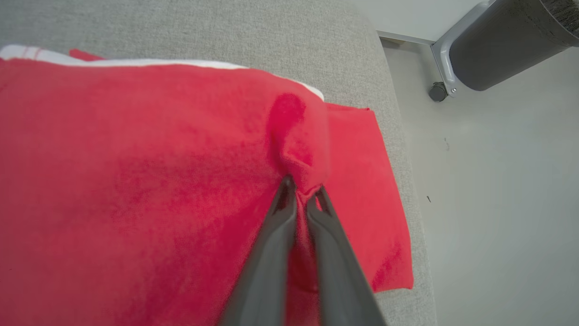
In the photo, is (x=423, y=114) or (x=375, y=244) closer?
(x=375, y=244)

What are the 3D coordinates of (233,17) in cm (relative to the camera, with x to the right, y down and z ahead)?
(-4.9, -12.6, 19.5)

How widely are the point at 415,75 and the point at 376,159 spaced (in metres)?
0.736

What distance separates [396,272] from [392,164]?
9.0 cm

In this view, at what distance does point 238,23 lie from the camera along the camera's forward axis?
7.68 inches

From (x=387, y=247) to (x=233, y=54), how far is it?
188 mm

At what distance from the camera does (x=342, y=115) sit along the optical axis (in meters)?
0.189

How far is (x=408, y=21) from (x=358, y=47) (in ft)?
2.059

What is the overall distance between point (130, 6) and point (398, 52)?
0.853m

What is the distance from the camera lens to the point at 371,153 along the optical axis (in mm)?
185

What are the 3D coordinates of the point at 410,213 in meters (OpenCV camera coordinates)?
(0.104, 0.044, 0.195)

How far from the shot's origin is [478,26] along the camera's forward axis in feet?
2.229

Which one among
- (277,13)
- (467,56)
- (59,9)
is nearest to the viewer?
(59,9)

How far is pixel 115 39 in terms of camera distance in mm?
153

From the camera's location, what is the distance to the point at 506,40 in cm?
64.7

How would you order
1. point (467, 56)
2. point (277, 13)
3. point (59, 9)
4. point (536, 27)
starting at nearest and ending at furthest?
point (59, 9) < point (277, 13) < point (536, 27) < point (467, 56)

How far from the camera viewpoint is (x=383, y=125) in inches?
8.54

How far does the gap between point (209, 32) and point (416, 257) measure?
0.246 meters

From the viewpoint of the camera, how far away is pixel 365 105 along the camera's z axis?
0.216 m

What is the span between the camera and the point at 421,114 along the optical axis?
68.2 cm

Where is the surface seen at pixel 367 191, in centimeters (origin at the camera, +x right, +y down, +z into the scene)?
(5.8, 2.1, 17.0)

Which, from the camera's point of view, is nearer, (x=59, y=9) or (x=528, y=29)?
(x=59, y=9)
